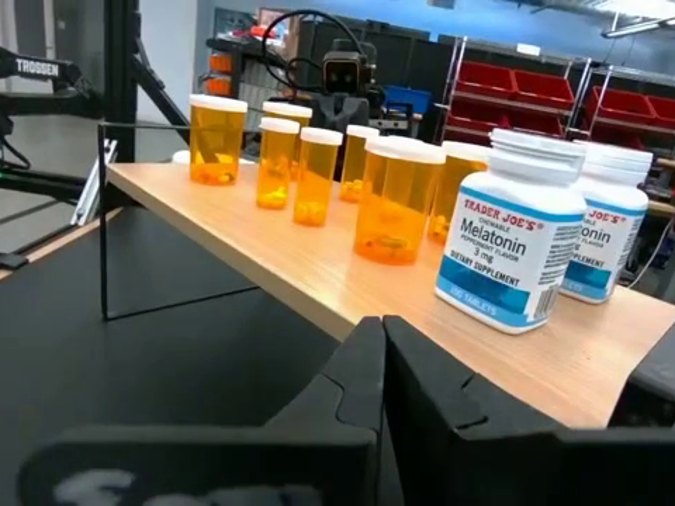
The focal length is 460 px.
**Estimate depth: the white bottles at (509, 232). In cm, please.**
about 18.8 cm

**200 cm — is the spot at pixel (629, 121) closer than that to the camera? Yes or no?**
no

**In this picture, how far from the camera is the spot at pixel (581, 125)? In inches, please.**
about 150.2 in

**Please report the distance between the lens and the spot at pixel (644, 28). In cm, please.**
about 397.7 cm

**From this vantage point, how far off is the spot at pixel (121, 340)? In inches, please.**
about 15.7 in

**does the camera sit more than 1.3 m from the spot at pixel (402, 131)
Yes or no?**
no

